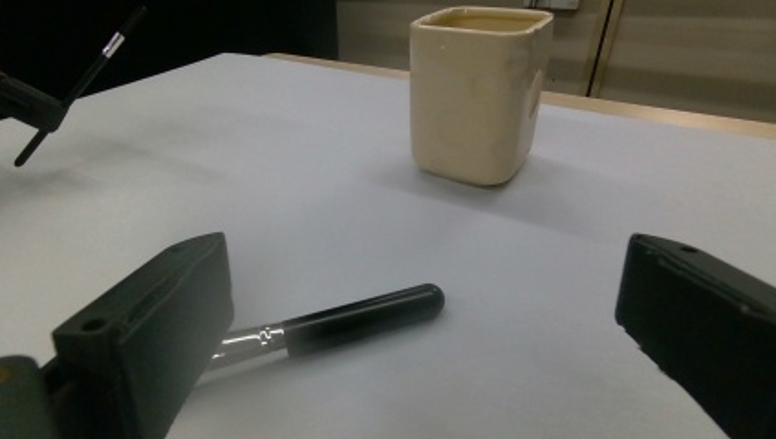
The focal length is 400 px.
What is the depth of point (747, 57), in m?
1.133
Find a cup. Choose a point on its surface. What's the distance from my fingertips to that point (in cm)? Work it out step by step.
Where the fingertips would meet: pixel (418, 241), depth ≈ 11.2 cm
Cup: pixel (478, 46), depth ≈ 23.6 cm
Forward = object depth - fingertip depth = 23.6 - 11.2 = 12.4 cm
Right of the fingertips ≈ 4.6 cm
Down from the fingertips ≈ -10.9 cm
Total distance = √(forward² + right² + down²) = √(12.4² + 4.6² + (-10.9)²) = 17.1 cm
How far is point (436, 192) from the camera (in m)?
0.294
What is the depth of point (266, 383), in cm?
17.7
